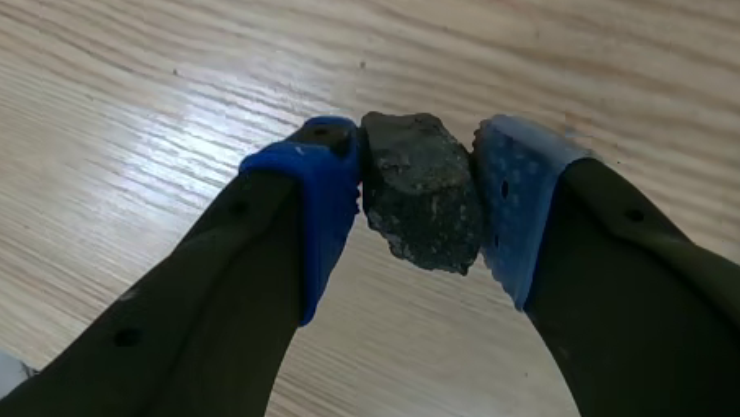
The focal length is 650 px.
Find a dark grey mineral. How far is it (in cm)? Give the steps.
Pixel: (419, 190)
Opposite edges: (420, 115), (424, 267)
Apparent size = sqrt((424 - 420)^2 + (267 - 115)^2) = 152 px
Physical size ≈ 3.1 cm
Depth = focal length * physical size / apparent size = 650 * 3.1 / 152 = 13.3 cm
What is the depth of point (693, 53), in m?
0.117
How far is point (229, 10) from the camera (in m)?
0.159
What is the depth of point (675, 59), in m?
0.118
